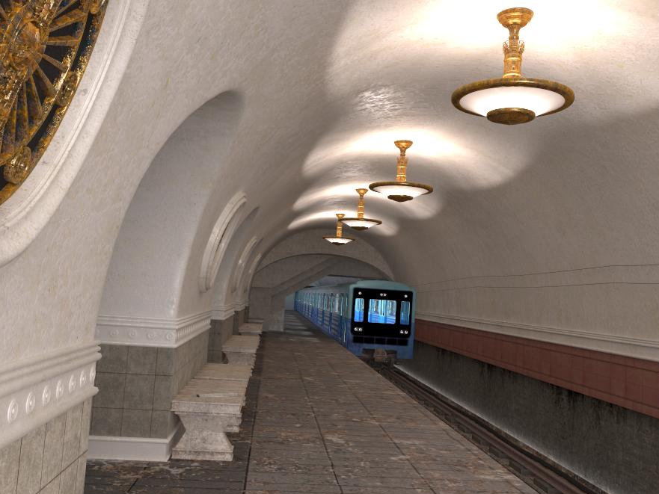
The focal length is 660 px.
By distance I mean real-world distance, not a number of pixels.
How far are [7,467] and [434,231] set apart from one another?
14.5m

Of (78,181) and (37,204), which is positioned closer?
(37,204)

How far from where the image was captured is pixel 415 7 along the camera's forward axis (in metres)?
5.22

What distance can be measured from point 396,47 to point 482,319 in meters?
9.82

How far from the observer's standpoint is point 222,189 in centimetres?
627

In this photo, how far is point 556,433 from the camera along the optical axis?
434 inches

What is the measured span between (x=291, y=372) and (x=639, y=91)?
27.8 ft

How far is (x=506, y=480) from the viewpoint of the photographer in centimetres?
582

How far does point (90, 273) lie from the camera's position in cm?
291

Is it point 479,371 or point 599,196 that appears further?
point 479,371

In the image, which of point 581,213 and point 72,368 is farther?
point 581,213

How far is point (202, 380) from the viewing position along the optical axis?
24.0ft

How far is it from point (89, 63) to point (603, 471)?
31.2 ft

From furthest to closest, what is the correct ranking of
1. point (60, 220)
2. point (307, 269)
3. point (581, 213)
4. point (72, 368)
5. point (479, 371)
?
1. point (307, 269)
2. point (479, 371)
3. point (581, 213)
4. point (72, 368)
5. point (60, 220)

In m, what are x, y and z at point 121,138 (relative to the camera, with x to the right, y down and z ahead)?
(-0.87, -0.45, 2.76)

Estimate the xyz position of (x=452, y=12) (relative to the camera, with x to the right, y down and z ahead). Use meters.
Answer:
(1.03, -1.96, 5.52)

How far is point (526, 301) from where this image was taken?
1228cm

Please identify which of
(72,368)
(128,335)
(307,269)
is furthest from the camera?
(307,269)

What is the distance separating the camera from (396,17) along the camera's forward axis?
529cm

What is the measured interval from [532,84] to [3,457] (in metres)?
4.40

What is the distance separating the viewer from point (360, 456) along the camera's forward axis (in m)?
6.40

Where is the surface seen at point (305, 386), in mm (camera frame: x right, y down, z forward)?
(-395, 2309, 10987)

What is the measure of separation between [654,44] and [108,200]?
15.7 feet
